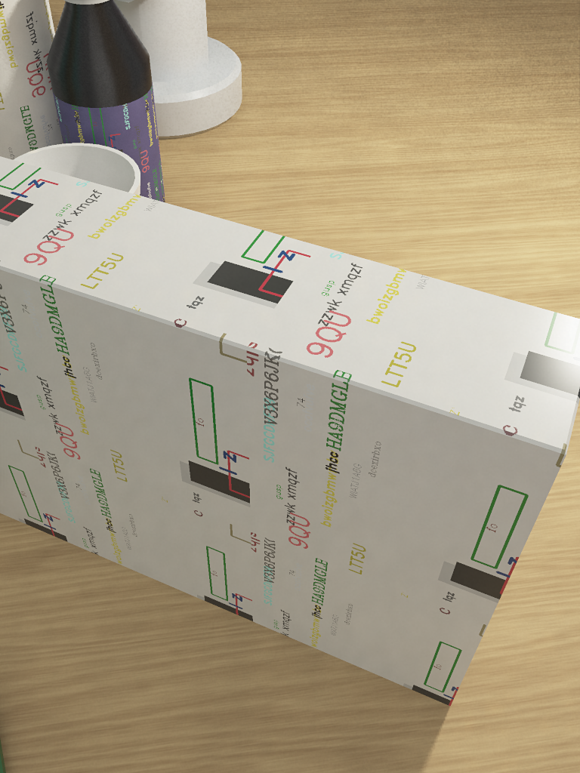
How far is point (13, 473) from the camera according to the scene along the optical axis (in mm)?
323

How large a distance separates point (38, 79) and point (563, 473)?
369 mm

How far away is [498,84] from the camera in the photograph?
682 mm

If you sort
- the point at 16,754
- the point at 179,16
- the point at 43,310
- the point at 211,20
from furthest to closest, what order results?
the point at 211,20, the point at 179,16, the point at 16,754, the point at 43,310

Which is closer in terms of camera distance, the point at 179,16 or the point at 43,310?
the point at 43,310

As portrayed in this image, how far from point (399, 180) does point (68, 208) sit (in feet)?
1.196

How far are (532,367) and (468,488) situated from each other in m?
0.037

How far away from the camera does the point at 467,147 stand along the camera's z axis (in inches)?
23.77

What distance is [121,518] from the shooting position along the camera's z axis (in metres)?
0.310

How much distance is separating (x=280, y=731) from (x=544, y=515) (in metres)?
0.161

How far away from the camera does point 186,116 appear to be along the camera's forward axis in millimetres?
589

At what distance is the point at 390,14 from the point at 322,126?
24.9 centimetres

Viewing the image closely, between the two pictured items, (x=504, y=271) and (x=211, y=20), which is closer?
(x=504, y=271)

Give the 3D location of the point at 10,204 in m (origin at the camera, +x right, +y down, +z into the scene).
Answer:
(-0.092, -0.060, 0.252)

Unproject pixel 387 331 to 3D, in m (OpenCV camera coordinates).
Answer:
(0.027, -0.016, 0.214)

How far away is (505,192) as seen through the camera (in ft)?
1.840

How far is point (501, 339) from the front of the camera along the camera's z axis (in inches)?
8.39

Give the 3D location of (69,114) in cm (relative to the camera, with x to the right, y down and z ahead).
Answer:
(-12.8, -15.8, 44.5)

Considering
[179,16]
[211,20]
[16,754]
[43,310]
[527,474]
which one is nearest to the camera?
[527,474]

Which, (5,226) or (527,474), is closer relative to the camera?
(527,474)

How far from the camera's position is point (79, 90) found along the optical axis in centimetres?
43.1

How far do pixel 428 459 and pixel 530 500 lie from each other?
0.028 meters

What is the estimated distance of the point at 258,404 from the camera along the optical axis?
22.2 centimetres
